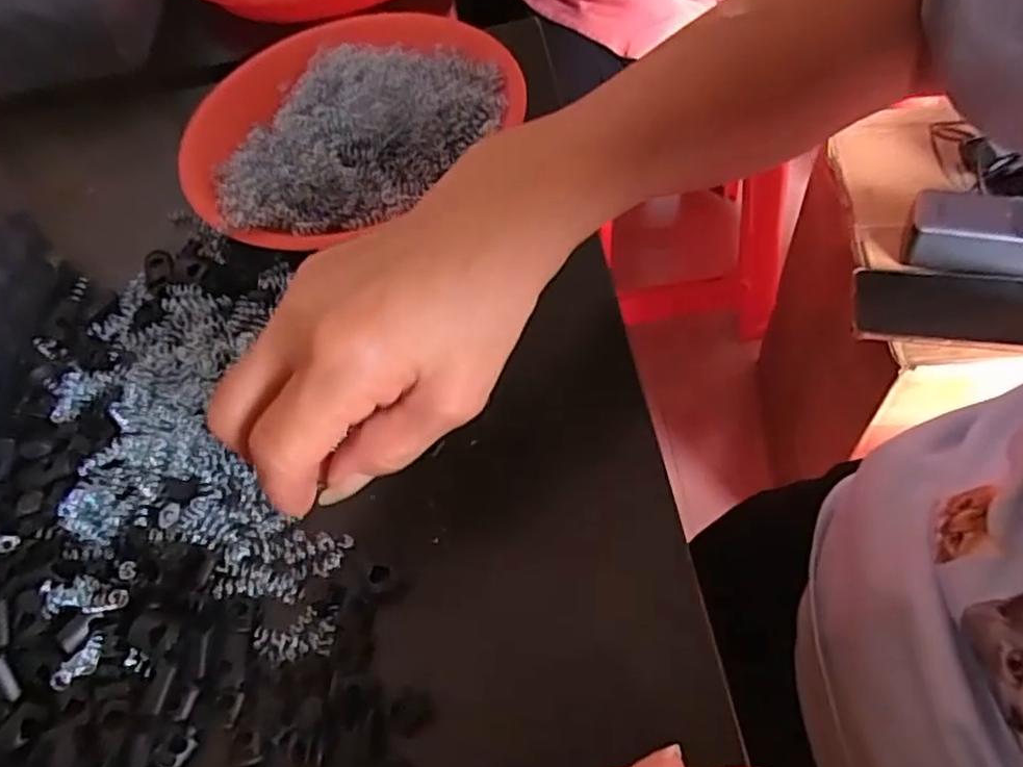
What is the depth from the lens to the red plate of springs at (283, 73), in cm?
40.5
